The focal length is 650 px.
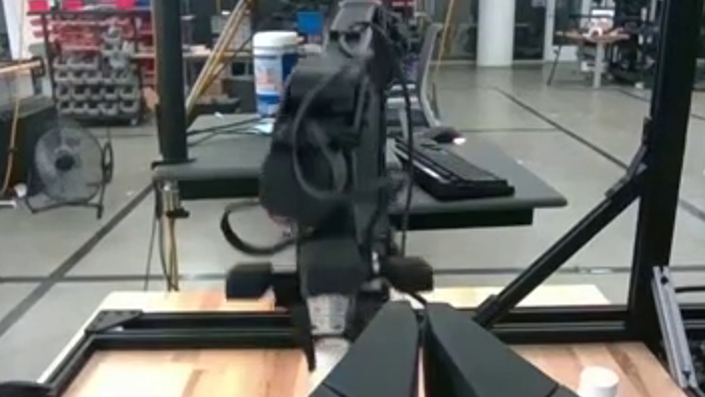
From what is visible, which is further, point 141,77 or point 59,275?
point 141,77

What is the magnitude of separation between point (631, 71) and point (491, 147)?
12.786ft

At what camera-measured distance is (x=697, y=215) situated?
331.6cm

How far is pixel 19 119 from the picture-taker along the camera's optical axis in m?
3.580

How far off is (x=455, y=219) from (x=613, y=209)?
0.443 m

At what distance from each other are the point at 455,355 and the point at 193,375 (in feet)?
2.485

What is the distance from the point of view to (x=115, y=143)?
4854mm

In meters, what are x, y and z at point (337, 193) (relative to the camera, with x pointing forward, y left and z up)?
(0.532, 0.012, 0.004)

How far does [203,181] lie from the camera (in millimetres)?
1143

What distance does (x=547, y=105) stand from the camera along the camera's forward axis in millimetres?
4702

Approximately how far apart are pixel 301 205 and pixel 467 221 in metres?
0.737

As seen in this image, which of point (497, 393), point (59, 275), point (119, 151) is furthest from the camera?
point (119, 151)

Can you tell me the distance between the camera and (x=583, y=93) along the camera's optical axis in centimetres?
506.7

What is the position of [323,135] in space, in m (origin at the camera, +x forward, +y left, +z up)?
(0.522, 0.023, 0.050)

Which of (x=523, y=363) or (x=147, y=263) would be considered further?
(x=147, y=263)

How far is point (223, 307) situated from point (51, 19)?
174.84 inches

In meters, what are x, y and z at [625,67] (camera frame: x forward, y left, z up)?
(4.943, -2.089, 1.000)

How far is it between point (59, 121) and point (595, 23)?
374.5 cm

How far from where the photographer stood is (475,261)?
2862 mm

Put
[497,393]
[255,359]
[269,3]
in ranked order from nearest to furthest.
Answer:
1. [497,393]
2. [255,359]
3. [269,3]

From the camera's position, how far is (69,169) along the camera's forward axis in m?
3.672

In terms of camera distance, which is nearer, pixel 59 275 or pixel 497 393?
pixel 497 393

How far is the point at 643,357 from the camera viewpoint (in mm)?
807
